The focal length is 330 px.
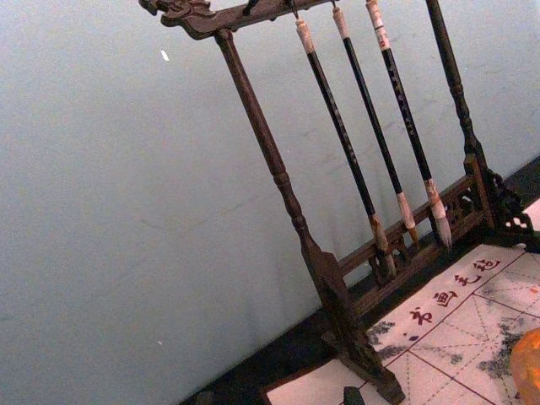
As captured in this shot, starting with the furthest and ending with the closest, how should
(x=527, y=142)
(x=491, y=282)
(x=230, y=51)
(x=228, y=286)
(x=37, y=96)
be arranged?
(x=527, y=142) → (x=228, y=286) → (x=37, y=96) → (x=491, y=282) → (x=230, y=51)

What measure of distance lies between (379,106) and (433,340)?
0.29 metres

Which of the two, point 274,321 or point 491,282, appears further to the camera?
point 274,321

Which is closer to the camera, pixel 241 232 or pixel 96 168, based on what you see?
pixel 96 168

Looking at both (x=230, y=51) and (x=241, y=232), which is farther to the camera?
(x=241, y=232)

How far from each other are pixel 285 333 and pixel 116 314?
17.4 centimetres

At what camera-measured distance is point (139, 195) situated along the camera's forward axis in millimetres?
329

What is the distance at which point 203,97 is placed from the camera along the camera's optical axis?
1.131ft

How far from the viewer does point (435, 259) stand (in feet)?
1.04

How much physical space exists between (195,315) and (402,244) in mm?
224

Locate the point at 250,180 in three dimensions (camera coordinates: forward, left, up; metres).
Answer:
(0.369, 0.023, 0.018)

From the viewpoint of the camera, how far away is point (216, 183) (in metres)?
0.36

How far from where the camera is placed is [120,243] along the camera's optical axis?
0.33 meters

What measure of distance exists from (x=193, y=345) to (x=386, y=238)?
0.765ft

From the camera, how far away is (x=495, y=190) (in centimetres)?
31.9

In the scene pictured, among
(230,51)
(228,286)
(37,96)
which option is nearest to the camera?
(230,51)

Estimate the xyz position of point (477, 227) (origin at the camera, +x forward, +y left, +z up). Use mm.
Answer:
(328, -205, -30)

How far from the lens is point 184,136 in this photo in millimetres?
341

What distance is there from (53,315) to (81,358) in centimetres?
5.1

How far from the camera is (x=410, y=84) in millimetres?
450

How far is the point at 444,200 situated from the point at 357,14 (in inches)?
10.21

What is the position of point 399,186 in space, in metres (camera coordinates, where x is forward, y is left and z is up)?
(0.297, -0.115, 0.010)

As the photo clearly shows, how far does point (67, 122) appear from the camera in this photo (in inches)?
11.87
